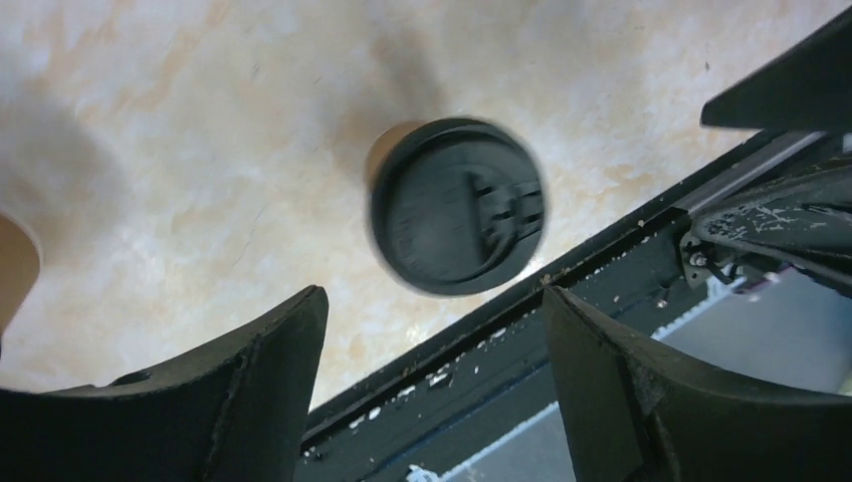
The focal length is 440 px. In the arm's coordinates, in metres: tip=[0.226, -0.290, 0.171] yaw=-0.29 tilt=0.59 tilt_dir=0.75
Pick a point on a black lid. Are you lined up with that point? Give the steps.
Black lid: at (456, 203)
Spot straight below the gripper: (394, 243)
Offset right in the image ≈ 0.028 m
Offset up in the image ≈ 0.017 m
Image right, in the arm's axes = (cos(yaw), sin(yaw)) = (cos(-0.29), sin(-0.29)) = (0.958, -0.286)
Image up, in the arm's axes = (-sin(yaw), cos(yaw)) = (0.286, 0.958)
Move = offset right × image right + offset up × image up = 0.028 × (0.958, -0.286) + 0.017 × (0.286, 0.958) = (0.032, 0.008) m
New position = tip + move = (0.226, -0.290) + (0.032, 0.008) = (0.258, -0.282) m
Distance to move = √(0.032² + 0.008²) = 0.033 m
Lined up (within 0.02 m)? 0.033 ≥ 0.02, so no
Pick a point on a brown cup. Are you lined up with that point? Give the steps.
Brown cup: at (19, 253)
Spot straight below the gripper: (394, 243)
Offset right in the image ≈ -0.176 m
Offset up in the image ≈ -0.012 m
Image right, in the arm's axes = (cos(yaw), sin(yaw)) = (cos(-0.29), sin(-0.29)) = (0.958, -0.286)
Image up, in the arm's axes = (-sin(yaw), cos(yaw)) = (0.286, 0.958)
Move = offset right × image right + offset up × image up = -0.176 × (0.958, -0.286) + (-0.012) × (0.286, 0.958) = (-0.172, 0.039) m
New position = tip + move = (0.226, -0.290) + (-0.172, 0.039) = (0.054, -0.251) m
Distance to move = √((-0.172)² + 0.039²) = 0.176 m
Lined up (within 0.02 m)? 0.176 ≥ 0.02, so no
